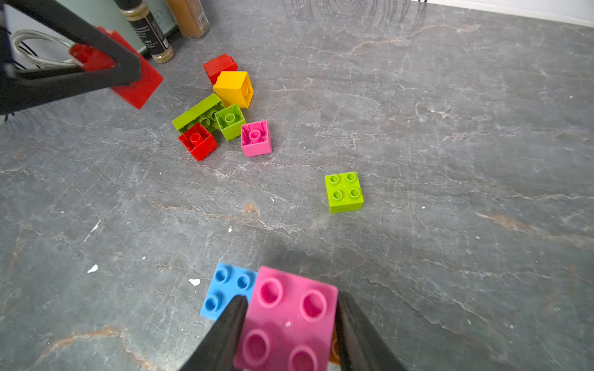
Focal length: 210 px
[request] Which way would a fan aimed from the green brick seen at x=343, y=187 at the blue brick seen at x=234, y=280 push the air, left or right as seen by the camera?
A) left
B) right
[reply] A) left
[request] Does a band rising from the image's bottom edge touch the green brick seen at x=343, y=187 before it touches the pink brick seen at x=285, y=340?
A) no
B) yes
[reply] A) no
[request] Would 'it's to the right of the blue brick seen at x=234, y=280' be a correct hint for locating the green brick seen at x=343, y=187 in this photo?
A) yes
B) no
[reply] A) yes
[request] Suppose the blue brick seen at x=234, y=280 and the pink brick seen at x=285, y=340 traded spots. Would the blue brick seen at x=234, y=280 then be nearer the camera than the pink brick seen at x=285, y=340?
A) no
B) yes
[reply] B) yes
